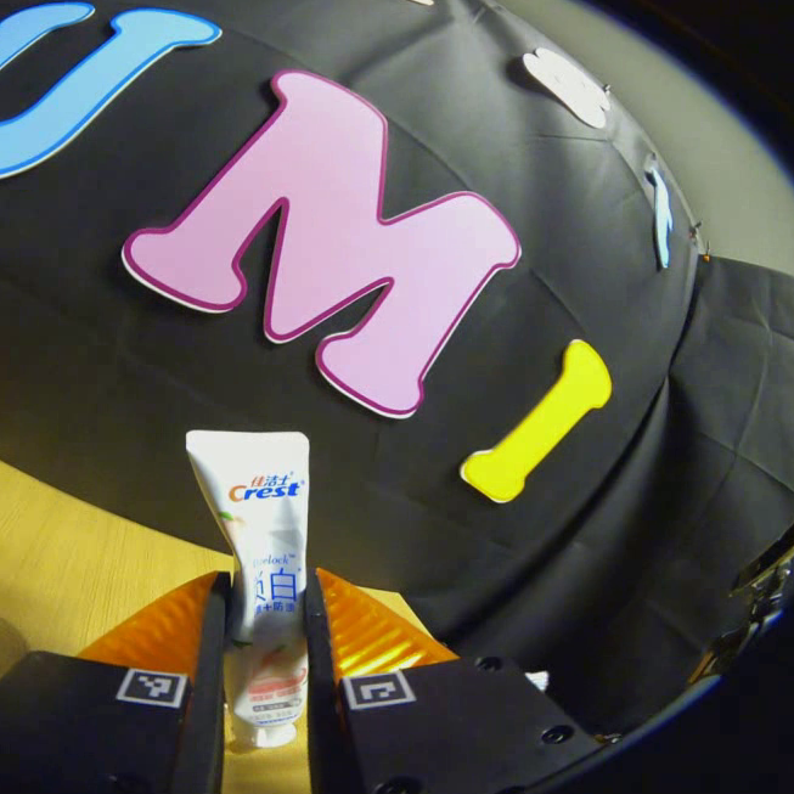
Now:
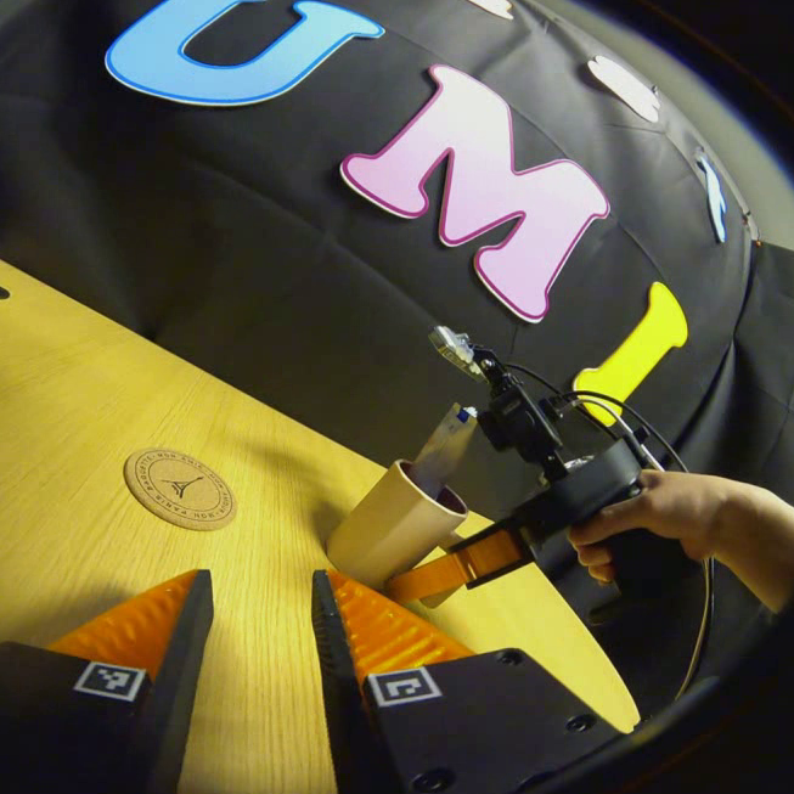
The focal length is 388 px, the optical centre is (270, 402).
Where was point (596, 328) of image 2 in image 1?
[491, 404]
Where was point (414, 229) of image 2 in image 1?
[227, 325]
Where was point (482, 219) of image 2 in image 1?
[327, 297]
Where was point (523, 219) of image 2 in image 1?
[390, 288]
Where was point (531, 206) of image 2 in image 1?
[404, 267]
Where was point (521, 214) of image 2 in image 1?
[387, 282]
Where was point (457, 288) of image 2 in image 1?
[295, 393]
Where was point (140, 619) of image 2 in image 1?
on the gripper
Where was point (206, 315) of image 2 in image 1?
[15, 425]
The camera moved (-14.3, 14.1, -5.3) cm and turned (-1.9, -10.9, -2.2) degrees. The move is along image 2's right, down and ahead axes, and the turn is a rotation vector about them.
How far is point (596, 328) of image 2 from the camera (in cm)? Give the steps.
In image 1: (491, 404)
Lens distortion: too large to triangulate
Estimated depth ≈ 44.7 cm
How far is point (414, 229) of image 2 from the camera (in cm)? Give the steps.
In image 1: (227, 325)
Lens distortion: too large to triangulate
Estimated depth ≈ 40.7 cm
